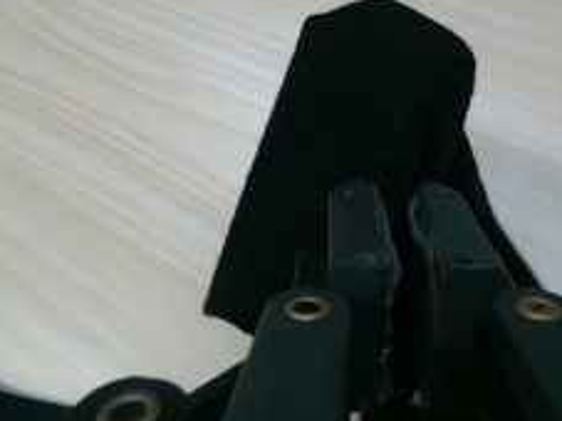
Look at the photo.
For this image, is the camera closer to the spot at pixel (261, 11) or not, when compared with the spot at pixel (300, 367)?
no
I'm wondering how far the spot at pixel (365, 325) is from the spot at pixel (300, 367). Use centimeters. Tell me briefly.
About 1.9cm, straight-line.
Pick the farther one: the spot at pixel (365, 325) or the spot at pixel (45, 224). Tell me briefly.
The spot at pixel (45, 224), I'd say.
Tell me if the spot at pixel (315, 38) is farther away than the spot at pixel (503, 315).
yes
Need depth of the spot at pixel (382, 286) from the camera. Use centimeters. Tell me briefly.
7.7cm or so.
